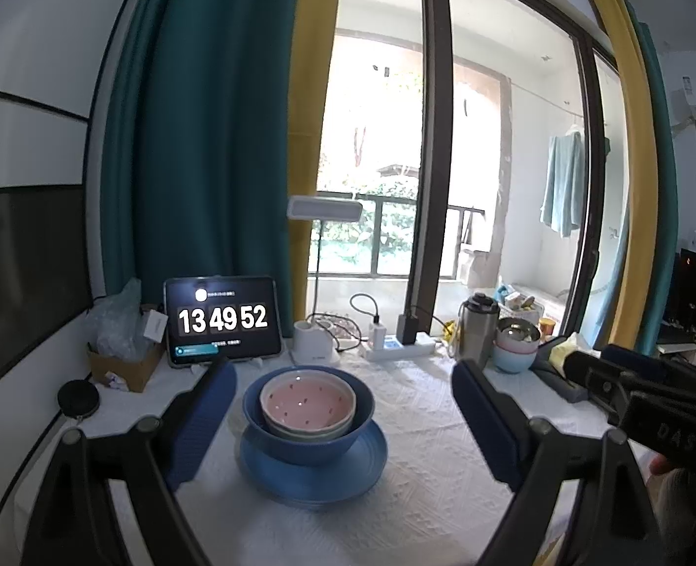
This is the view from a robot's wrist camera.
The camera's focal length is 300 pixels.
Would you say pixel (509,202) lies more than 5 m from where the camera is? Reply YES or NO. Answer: NO.
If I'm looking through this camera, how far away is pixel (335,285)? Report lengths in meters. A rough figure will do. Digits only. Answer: 2.3
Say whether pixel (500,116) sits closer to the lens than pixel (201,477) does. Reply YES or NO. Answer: NO.
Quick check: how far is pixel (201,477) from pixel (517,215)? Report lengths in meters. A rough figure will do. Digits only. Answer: 2.8
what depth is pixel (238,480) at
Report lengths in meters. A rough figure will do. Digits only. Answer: 0.3
